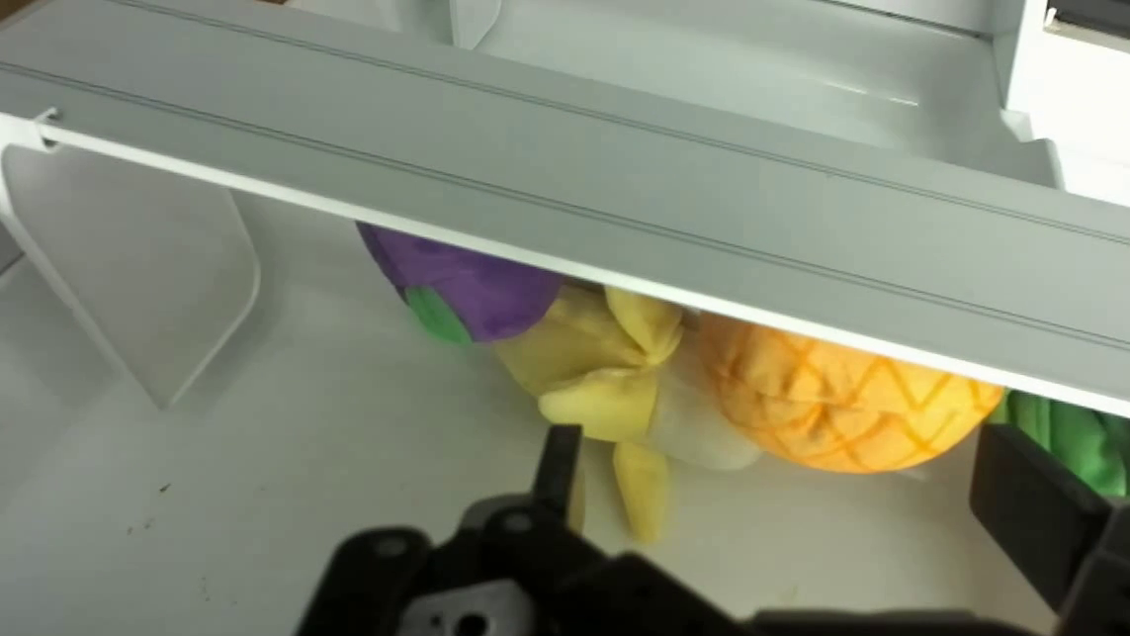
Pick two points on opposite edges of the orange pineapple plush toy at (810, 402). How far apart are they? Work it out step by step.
Physical span ≈ 8.1 cm
Opposite edges: (709, 377), (960, 440)
Span in the image = √((960 - 709)² + (440 - 377)²) = 259 px
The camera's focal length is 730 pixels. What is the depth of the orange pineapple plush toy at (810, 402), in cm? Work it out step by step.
Distance from the camera = focal length · physical span / span in the image = 730 · 8.1 / 259 = 22.8 cm
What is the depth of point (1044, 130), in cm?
46.0
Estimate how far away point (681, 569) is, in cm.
30.9
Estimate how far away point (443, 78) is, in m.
0.243
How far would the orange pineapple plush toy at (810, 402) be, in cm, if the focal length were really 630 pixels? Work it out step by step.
Distance from the camera = focal length · physical span / span in the image = 630 · 8.1 / 259 = 19.7 cm
